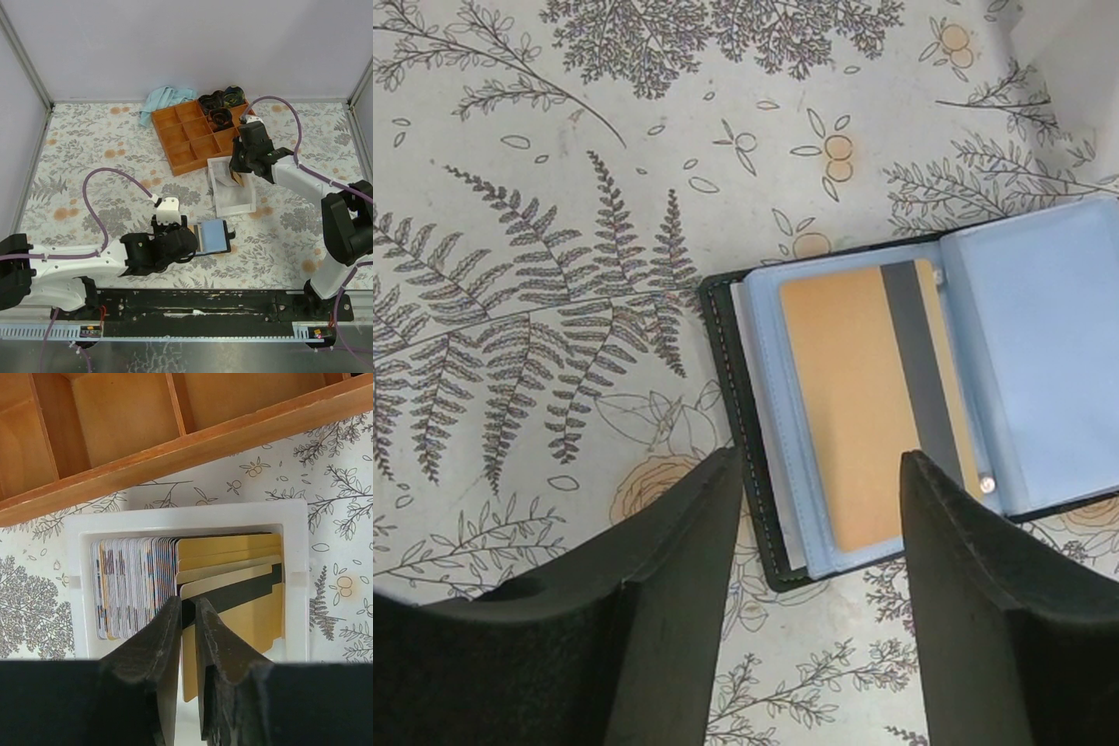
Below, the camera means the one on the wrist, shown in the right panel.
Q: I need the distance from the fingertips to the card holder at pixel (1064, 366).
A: 11.0 centimetres
